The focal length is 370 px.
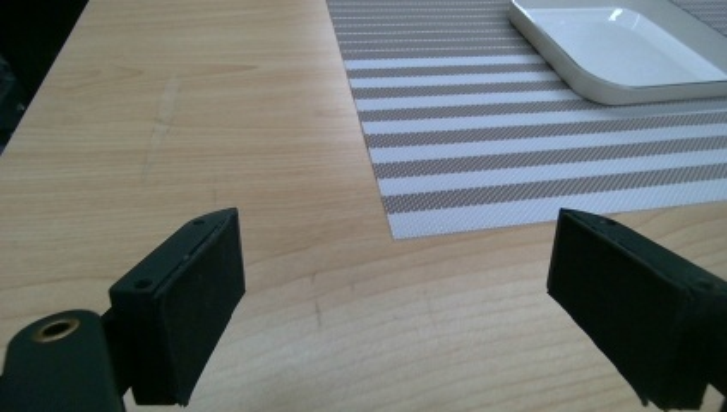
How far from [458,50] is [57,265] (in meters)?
0.278

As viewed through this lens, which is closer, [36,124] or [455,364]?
[455,364]

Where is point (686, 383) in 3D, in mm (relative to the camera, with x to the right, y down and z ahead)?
(56, 31, 64)

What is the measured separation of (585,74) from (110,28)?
0.332m

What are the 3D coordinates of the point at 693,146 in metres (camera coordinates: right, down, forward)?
(0.210, -0.038, 0.235)

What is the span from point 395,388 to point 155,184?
0.147 m

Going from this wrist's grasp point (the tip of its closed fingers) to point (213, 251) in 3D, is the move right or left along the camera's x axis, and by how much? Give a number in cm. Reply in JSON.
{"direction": "left", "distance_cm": 4.1}

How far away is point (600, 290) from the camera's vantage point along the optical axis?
0.078 m

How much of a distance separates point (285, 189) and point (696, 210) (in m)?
0.222

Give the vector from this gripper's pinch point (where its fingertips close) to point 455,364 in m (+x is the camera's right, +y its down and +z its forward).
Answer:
(0.026, 0.053, 0.029)

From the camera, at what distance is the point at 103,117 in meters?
0.210

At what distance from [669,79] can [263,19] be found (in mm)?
316

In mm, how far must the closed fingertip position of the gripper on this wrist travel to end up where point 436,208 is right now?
80

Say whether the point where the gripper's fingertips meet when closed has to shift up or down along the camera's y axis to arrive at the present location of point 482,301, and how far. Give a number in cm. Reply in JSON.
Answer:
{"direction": "down", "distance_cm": 3.3}

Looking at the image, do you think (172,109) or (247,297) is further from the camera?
(172,109)

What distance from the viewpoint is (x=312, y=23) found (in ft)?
0.957

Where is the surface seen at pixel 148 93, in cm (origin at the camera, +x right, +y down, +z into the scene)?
(-13.2, -6.9, 22.6)

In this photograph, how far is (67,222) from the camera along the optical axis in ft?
0.549

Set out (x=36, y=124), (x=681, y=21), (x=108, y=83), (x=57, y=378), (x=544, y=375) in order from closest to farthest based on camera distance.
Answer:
(x=57, y=378), (x=544, y=375), (x=36, y=124), (x=108, y=83), (x=681, y=21)

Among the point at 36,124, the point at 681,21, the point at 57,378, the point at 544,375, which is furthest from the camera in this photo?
the point at 681,21

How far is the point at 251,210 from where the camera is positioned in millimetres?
179

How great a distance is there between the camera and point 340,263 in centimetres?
16.5

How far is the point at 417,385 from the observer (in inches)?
5.39

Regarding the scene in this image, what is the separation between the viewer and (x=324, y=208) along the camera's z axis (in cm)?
18.3

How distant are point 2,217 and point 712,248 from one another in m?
0.339

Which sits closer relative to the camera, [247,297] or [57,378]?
[57,378]

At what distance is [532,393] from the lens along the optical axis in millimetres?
138
